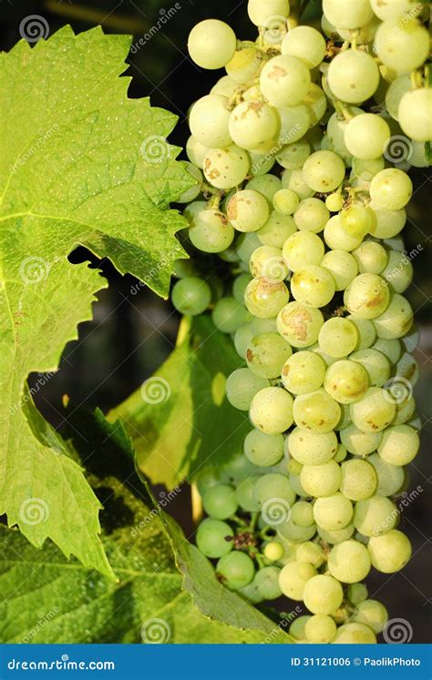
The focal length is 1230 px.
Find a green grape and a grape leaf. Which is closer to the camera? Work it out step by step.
Green grape: pixel (210, 121), depth ≈ 35.9 cm
Grape leaf: pixel (186, 408), depth ≈ 45.3 cm
Compare the depths: 35.9 < 45.3
Closer: green grape
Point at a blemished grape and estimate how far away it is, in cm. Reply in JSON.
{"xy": [211, 44], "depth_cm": 35.5}
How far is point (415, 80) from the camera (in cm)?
33.2
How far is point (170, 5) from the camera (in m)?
0.407
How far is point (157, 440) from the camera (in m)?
0.457
